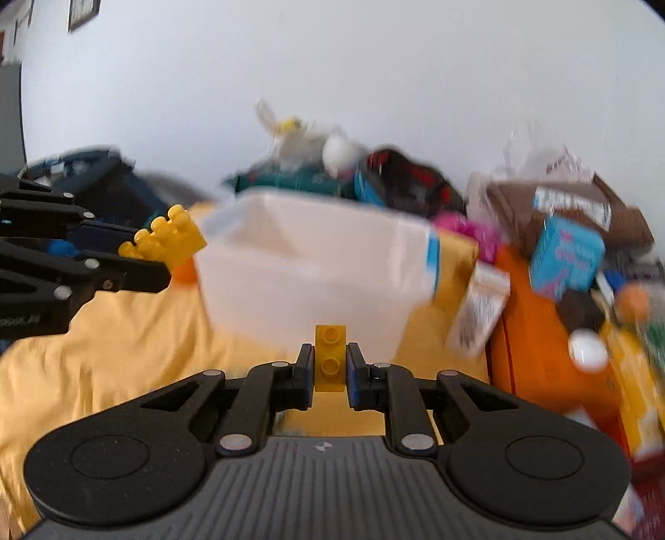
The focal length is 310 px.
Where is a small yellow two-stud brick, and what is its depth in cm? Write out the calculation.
Location: (330, 357)
Edge pixels: (330, 325), (330, 392)
Size in pixels = 392 - 325 = 67 px
True size ~ 3.0 cm
Depth = focal length * true size / size in pixels = 310 * 3.0 / 67 = 13.9 cm
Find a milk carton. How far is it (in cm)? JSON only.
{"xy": [477, 315], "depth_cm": 34.6}
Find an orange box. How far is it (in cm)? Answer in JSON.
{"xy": [536, 344], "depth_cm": 26.9}
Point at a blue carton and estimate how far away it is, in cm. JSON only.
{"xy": [565, 258], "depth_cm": 30.6}
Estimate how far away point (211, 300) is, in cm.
35.7
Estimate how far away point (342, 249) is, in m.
0.433
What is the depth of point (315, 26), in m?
0.595
